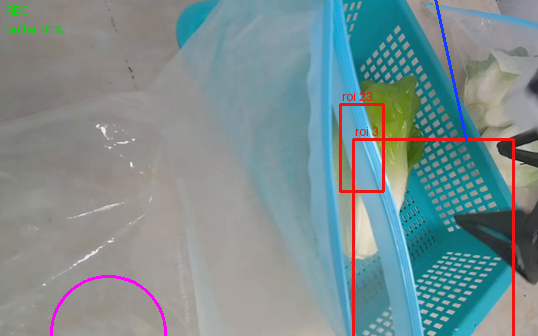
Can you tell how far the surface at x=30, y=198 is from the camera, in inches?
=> ~11.9 inches
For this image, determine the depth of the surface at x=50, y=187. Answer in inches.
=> ~12.1 inches
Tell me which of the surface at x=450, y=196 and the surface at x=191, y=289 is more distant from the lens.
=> the surface at x=450, y=196
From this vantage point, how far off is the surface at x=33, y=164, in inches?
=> ~12.2 inches
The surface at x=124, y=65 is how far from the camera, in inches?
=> ~14.0 inches
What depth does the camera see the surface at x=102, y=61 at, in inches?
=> ~13.9 inches
